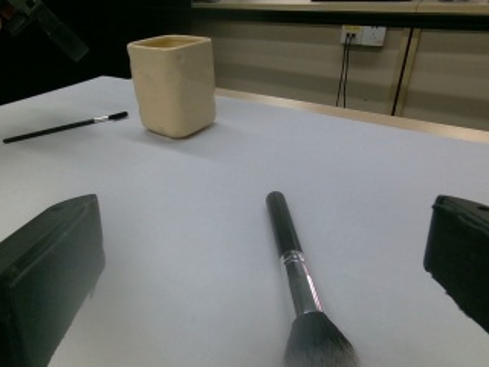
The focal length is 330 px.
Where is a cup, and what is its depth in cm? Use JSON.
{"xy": [171, 58], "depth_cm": 35.8}
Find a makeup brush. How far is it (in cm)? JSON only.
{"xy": [320, 347], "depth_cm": 15.2}
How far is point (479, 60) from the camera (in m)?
1.227
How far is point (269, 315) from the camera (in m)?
0.196
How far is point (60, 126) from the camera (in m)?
0.467
